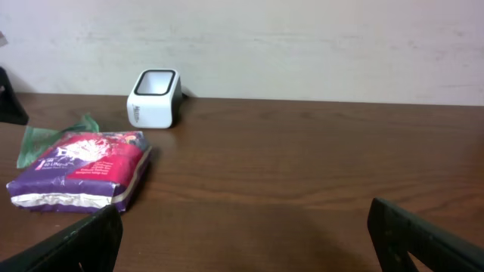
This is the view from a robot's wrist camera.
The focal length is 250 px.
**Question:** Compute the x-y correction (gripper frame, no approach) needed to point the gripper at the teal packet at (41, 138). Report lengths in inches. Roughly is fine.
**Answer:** It's 13 in left and 4 in down.

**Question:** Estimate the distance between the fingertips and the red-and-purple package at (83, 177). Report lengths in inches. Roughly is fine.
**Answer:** I'd put it at 10 in.

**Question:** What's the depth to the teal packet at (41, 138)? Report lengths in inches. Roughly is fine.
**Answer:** 15 in or so.

